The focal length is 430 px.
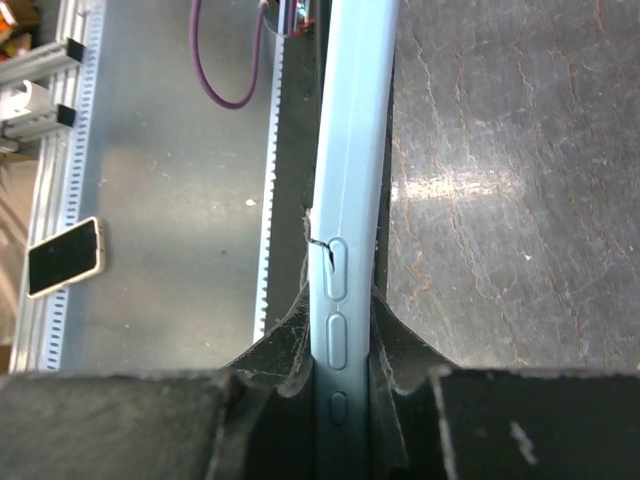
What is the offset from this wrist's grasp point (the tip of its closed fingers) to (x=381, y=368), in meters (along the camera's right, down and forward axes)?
(0.003, 0.005, -0.071)

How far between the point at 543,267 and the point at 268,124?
1.078 feet

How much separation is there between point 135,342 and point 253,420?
577 mm

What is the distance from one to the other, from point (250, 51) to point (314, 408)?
52.4 centimetres

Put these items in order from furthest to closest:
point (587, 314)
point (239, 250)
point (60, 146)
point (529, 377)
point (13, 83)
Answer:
point (13, 83), point (60, 146), point (239, 250), point (587, 314), point (529, 377)

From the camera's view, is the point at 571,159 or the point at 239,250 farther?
the point at 239,250

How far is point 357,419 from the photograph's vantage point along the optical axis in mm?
83

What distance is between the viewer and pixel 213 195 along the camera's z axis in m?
0.527

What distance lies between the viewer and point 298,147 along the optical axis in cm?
47.3

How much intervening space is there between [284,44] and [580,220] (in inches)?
14.57

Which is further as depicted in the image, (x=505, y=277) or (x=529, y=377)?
(x=505, y=277)

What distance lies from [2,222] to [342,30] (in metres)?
1.041

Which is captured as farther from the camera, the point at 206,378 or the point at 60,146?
the point at 60,146

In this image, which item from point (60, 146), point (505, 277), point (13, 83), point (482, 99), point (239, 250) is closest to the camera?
point (505, 277)

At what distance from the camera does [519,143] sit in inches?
14.22

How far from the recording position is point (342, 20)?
77mm

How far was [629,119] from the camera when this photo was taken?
32.2 centimetres

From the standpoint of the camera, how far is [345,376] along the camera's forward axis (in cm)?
8.3

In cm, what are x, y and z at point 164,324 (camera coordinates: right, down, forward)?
(-18.9, 10.4, 54.0)

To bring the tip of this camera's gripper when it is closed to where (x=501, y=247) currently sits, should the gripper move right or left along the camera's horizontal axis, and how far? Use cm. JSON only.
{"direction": "right", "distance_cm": 14.7}

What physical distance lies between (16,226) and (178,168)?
531 mm

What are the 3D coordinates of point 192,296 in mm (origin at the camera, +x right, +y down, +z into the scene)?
(-150, 67, 522)

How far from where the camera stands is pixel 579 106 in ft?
1.120

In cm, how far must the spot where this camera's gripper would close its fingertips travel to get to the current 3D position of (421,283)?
25.6

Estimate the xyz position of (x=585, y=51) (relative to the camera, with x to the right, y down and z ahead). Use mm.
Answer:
(222, -158, 344)

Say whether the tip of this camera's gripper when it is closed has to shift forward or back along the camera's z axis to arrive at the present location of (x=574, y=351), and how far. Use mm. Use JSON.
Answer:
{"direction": "forward", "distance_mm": 172}

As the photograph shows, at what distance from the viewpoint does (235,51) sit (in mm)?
541
